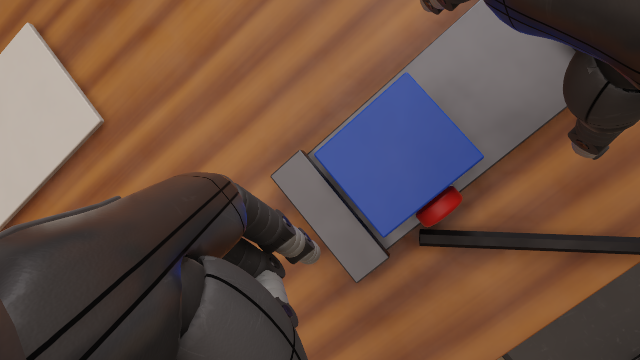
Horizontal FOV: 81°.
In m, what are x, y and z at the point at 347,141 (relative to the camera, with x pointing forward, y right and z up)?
(0.308, 0.022, 0.031)

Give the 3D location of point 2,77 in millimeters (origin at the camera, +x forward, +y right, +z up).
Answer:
(461, -387, 125)

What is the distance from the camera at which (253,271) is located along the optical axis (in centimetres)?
14.0

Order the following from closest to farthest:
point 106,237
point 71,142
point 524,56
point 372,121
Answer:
point 106,237 < point 372,121 < point 524,56 < point 71,142

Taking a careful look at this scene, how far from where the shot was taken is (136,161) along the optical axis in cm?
42.9

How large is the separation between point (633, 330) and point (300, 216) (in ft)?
2.670

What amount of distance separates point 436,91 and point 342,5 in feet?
0.424

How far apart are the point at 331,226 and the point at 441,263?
11.0 cm

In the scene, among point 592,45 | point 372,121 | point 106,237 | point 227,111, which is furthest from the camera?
point 227,111

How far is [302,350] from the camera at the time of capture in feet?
0.277

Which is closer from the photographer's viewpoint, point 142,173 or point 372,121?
point 372,121

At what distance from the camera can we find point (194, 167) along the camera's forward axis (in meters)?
0.413

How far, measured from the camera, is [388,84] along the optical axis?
0.351 metres

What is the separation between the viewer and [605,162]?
0.325 meters

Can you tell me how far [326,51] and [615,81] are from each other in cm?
30.8

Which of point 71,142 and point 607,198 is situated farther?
point 71,142

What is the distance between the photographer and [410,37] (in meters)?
0.361

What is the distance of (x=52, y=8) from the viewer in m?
0.453

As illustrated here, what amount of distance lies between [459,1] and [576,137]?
0.242 feet

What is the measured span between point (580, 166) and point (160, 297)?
370mm

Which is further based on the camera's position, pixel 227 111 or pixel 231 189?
pixel 227 111

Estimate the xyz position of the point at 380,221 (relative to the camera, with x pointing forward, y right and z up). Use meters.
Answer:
(0.302, 0.048, -0.033)

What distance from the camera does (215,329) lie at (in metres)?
0.070
